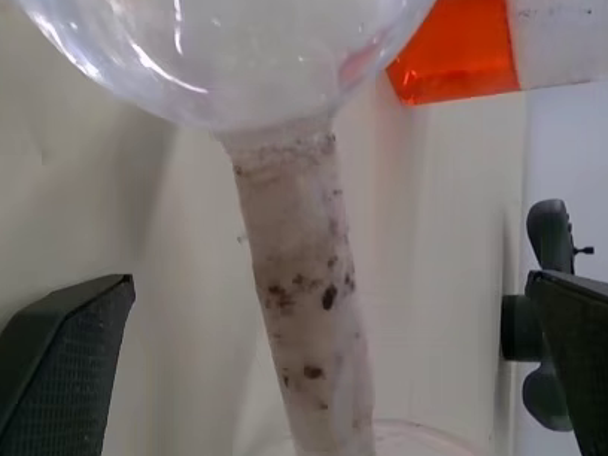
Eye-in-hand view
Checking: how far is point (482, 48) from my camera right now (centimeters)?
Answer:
23.9 centimeters.
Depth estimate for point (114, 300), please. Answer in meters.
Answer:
0.086 meters.
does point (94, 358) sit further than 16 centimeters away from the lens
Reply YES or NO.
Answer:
NO.
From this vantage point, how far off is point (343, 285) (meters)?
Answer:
0.093 meters.
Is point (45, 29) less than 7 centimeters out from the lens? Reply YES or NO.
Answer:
NO.
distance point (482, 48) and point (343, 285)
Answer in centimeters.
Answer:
18.0 centimeters.
